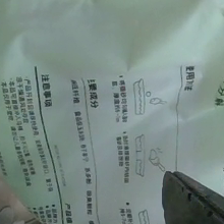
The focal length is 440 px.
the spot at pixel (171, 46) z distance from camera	22 centimeters
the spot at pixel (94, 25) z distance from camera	23 centimeters
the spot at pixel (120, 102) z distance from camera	24 centimeters
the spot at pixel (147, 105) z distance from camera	25 centimeters
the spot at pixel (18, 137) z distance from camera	25 centimeters
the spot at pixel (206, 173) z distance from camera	25 centimeters
